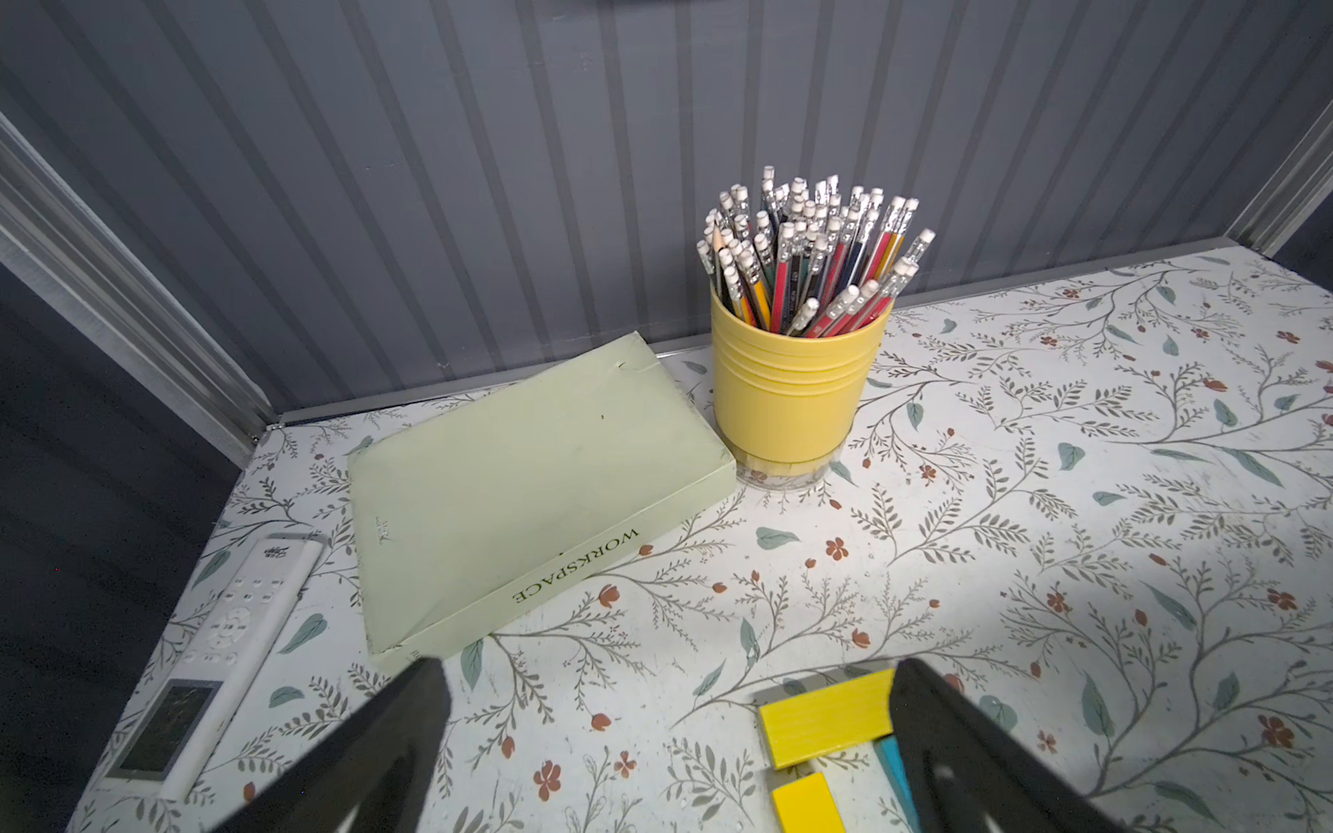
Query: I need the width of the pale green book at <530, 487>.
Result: 176 mm
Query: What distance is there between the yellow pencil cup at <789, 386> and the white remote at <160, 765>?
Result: 435 mm
